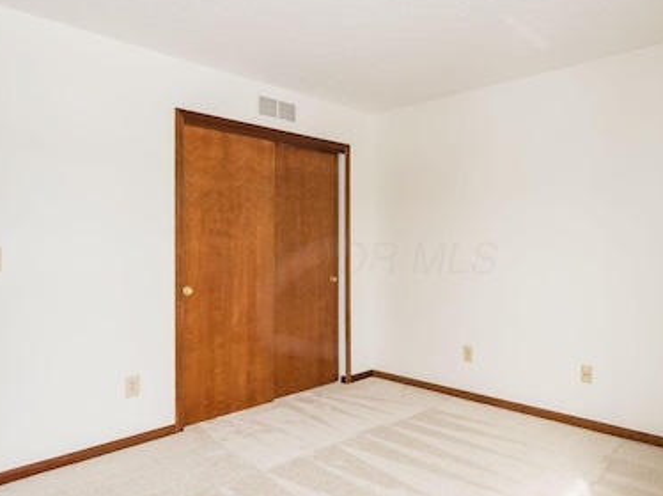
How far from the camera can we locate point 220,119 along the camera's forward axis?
3.52 meters

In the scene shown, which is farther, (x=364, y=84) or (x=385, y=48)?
(x=364, y=84)

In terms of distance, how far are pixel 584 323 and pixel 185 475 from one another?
8.60 feet

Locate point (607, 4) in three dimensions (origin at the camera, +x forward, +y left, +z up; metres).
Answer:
(2.35, -1.41, 1.24)

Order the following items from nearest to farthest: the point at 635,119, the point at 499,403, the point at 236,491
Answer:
1. the point at 236,491
2. the point at 635,119
3. the point at 499,403

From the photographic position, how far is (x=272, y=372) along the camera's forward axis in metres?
3.91

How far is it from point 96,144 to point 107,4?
2.53ft

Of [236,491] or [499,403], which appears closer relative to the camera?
[236,491]

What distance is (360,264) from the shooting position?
452cm

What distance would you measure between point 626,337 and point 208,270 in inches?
112

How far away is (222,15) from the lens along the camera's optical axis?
270 centimetres

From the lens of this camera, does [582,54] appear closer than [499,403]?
Yes

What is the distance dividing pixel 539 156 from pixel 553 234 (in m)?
0.58

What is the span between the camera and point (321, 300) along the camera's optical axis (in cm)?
430

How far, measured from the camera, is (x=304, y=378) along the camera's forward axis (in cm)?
414

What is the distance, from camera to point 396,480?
2.47m

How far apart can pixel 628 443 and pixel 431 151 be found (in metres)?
2.61

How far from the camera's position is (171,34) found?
2992mm

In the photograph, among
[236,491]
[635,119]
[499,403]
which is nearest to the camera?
[236,491]

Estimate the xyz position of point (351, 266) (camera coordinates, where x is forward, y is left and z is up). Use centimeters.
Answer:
(443, -21, -17)

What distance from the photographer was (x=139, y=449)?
3066mm

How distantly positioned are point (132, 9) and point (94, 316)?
5.62ft

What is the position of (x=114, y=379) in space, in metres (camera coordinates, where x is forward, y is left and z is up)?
(3.07, 1.28, -0.80)
